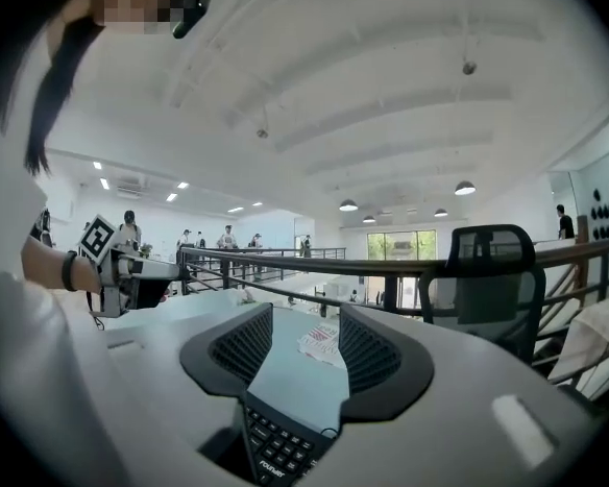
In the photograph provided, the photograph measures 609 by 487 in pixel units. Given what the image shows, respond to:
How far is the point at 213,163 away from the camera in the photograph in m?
2.809

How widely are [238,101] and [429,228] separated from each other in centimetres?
663.0

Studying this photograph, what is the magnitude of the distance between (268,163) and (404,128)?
3.299 meters

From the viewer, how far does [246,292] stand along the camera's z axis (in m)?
0.758

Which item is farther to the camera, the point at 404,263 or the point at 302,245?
the point at 302,245

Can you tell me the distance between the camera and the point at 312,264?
862 mm

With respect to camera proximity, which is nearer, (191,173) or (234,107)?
(234,107)

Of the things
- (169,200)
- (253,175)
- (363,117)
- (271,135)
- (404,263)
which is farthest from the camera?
(169,200)

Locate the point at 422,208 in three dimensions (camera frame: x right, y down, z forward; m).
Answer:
(4.258, -1.197, 4.738)

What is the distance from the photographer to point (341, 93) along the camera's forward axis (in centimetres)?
196.1

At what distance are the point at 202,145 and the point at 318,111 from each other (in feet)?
7.981

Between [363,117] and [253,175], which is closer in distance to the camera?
[363,117]

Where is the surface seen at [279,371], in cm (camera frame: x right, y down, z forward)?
(-6.5, 34.3, 36.0)

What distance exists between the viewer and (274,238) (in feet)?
17.354

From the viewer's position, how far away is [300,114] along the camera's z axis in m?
2.444

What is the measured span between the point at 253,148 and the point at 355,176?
300.2 centimetres

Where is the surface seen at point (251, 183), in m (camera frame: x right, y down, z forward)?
(-1.300, -1.466, 3.566)

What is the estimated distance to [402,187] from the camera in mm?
4413

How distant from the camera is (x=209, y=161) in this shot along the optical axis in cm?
273.6

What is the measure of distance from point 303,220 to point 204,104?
425.0 cm

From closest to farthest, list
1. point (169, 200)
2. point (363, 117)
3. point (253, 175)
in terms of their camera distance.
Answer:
point (363, 117)
point (253, 175)
point (169, 200)

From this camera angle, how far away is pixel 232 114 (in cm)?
219.2

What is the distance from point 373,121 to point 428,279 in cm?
340.9
